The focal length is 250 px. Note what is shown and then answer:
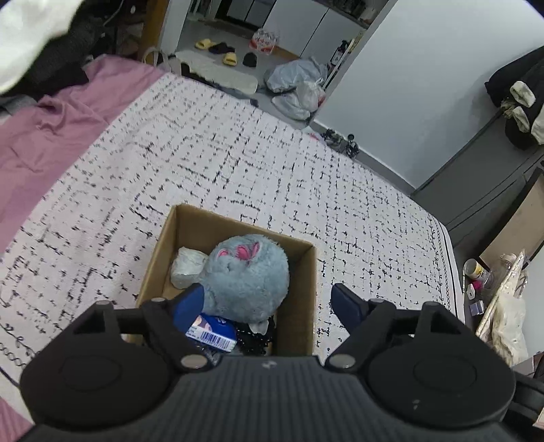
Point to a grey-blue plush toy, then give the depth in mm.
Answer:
(248, 275), 226 mm

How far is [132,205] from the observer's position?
0.306 metres

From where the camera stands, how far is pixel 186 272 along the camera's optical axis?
26.5cm

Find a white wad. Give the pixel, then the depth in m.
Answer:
(187, 269), 0.267 m

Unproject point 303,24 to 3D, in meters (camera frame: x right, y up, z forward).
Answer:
(0.342, 1.951, 1.847)

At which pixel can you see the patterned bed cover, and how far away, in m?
(238, 153), 0.456 m

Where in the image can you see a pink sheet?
[51, 129]

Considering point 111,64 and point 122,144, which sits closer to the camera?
point 122,144

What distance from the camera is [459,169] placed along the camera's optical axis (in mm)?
1243

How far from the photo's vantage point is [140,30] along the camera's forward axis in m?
1.030

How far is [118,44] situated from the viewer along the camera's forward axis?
2.809 ft

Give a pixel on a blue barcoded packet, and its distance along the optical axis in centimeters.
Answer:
(213,332), 22.2 centimeters

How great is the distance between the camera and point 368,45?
3.334 ft

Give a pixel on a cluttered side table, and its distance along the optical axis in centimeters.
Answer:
(483, 272), 64.4 centimeters

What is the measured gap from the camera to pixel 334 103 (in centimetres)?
134.9

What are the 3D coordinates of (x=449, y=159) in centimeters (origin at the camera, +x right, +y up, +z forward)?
(123.4, 45.9, 135.2)

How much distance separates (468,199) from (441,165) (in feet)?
1.333

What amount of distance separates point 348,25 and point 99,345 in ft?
8.829

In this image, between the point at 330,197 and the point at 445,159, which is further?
the point at 445,159

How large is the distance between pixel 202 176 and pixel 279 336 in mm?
265

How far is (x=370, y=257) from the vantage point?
17.72 inches

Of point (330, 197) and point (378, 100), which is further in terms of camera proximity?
point (378, 100)

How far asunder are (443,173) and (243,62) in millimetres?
1719
